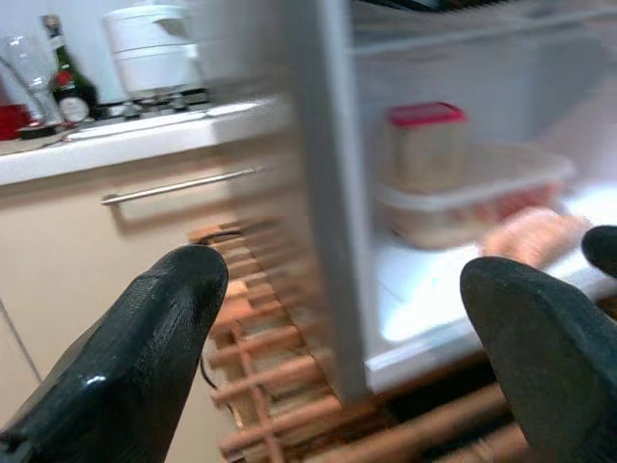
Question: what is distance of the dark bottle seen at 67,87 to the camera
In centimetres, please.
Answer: 84.8 centimetres.

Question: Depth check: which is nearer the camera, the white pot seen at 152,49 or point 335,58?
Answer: Point 335,58.

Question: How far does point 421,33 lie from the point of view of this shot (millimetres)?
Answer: 312 millimetres.

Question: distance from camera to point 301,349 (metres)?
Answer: 0.329 metres.

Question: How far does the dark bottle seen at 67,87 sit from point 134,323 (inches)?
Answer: 38.9 inches.

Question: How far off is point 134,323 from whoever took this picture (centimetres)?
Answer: 6.3 centimetres.

